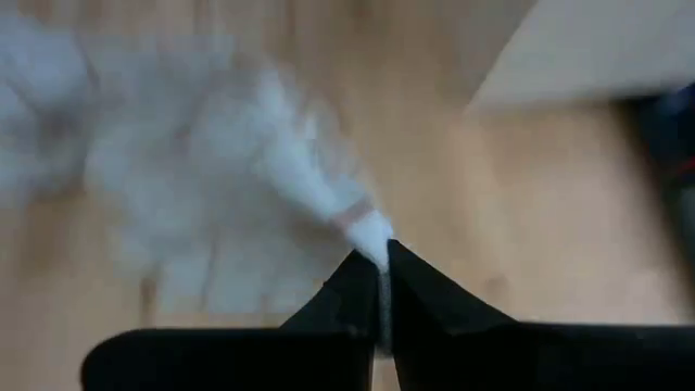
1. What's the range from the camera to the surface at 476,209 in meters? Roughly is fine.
approximately 0.33 meters
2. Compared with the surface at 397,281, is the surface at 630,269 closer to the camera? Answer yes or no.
no
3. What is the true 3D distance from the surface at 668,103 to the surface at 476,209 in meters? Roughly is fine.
approximately 0.28 meters
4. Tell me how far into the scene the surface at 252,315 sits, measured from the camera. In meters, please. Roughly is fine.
approximately 0.27 meters
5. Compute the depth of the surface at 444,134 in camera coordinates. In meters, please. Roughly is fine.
approximately 0.35 meters
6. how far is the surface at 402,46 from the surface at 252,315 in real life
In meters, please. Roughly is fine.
approximately 0.31 meters
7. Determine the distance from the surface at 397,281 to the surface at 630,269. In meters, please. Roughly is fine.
approximately 0.36 meters
